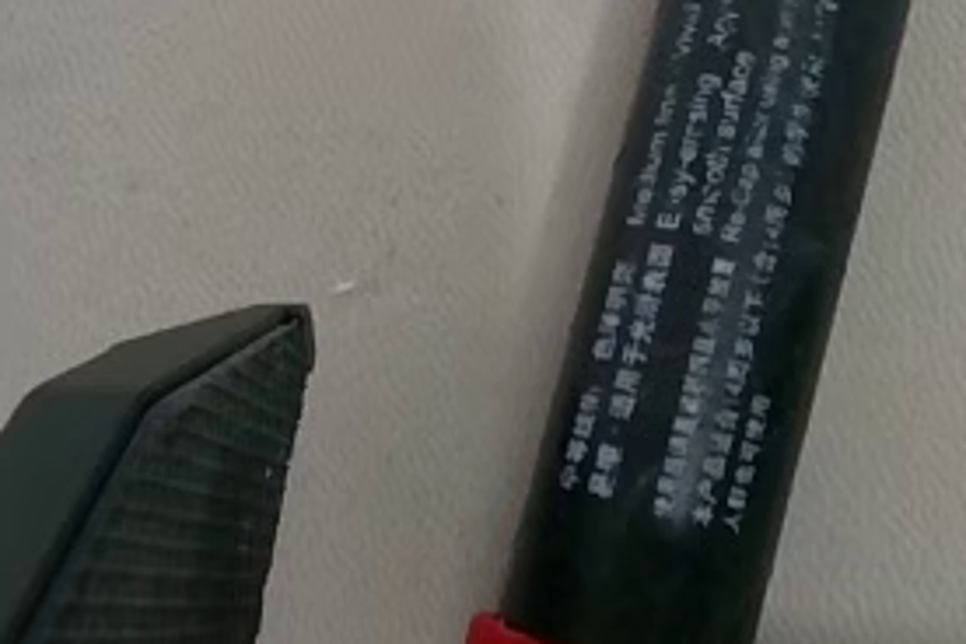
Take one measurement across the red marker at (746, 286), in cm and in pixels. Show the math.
Physical span: about 1.7 cm
Edges: (595, 250), (833, 308)
Span in the image = sqrt((833 - 595)^2 + (308 - 250)^2) = 245 px
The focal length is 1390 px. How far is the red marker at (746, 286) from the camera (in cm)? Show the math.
Distance from the camera = focal length * physical span / span in the image = 1390 * 1.7 / 245 = 9.6 cm
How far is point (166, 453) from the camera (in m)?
0.07
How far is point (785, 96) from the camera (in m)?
0.09
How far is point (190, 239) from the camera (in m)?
0.11
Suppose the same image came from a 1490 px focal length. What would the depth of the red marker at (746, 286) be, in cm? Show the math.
Distance from the camera = focal length * physical span / span in the image = 1490 * 1.7 / 245 = 10.3 cm
